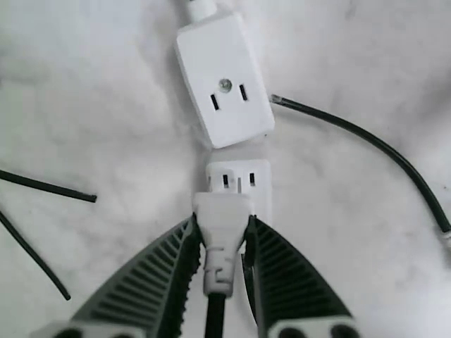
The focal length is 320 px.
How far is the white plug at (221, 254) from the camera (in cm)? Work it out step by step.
Physical size ≈ 3.7 cm
Opposite edges: (221, 193), (221, 293)
Size in the image = 293 − 193 = 100 px
Distance = focal length × physical size / size in the image = 320 × 3.7 / 100 = 11.8 cm
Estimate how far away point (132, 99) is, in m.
0.15
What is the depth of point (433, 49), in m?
0.14
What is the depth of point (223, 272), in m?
0.11
